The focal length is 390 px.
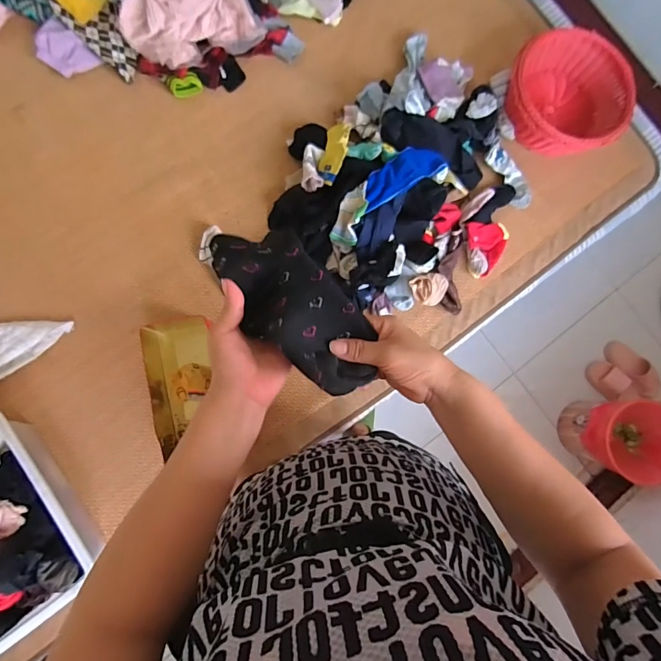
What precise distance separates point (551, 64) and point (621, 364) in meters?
0.97

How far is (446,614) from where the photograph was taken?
0.20 metres

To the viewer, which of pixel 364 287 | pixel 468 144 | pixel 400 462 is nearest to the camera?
pixel 400 462

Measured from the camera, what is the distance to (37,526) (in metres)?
0.67

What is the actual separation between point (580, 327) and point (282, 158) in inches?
45.41

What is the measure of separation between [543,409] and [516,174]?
812 mm

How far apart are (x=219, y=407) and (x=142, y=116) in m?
0.82

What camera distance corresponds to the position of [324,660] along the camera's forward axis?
0.628 ft

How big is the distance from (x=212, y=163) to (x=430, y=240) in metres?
0.51

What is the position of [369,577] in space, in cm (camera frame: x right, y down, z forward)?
(2.3, 14.8, 23.6)

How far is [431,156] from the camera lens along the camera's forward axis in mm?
815

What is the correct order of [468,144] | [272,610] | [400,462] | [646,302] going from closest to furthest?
[272,610] < [400,462] < [468,144] < [646,302]

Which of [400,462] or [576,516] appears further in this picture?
[400,462]

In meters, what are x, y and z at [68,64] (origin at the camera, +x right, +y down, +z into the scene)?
(-0.569, -0.576, 0.856)

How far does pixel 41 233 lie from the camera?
0.83 meters

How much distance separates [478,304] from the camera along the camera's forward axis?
2.889 ft

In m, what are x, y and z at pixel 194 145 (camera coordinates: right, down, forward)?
(-0.304, -0.413, 0.880)

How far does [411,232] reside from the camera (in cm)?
80.5

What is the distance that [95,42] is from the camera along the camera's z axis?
2.792ft

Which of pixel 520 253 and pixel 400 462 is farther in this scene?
pixel 520 253

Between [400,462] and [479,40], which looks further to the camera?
[479,40]

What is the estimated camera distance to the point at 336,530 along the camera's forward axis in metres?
0.33

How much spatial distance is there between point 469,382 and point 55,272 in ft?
2.83
